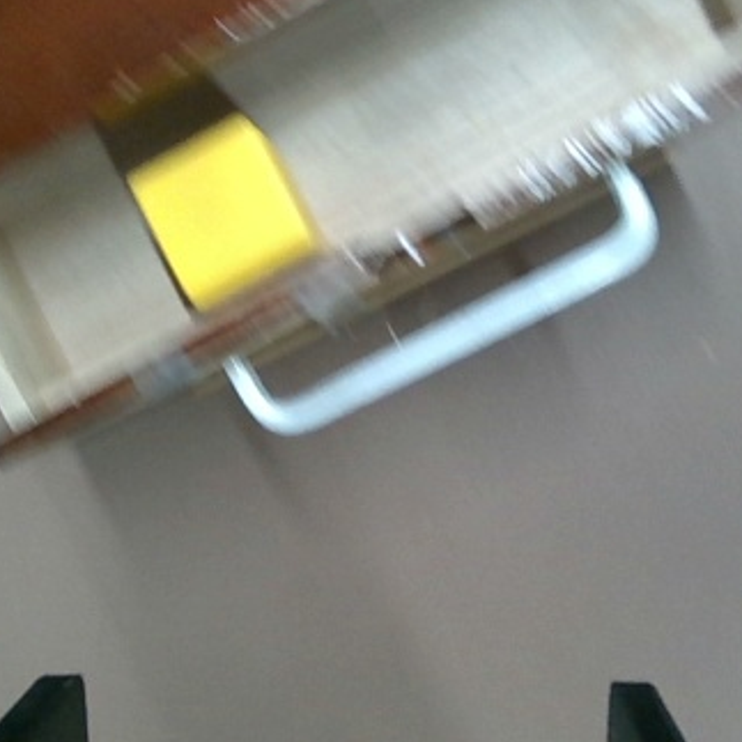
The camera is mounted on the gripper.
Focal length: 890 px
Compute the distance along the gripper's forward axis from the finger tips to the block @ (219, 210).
Around 0.168 m.

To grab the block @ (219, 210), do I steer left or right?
Left.

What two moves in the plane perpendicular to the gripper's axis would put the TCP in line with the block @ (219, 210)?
Left 0.058 m, up 0.102 m.

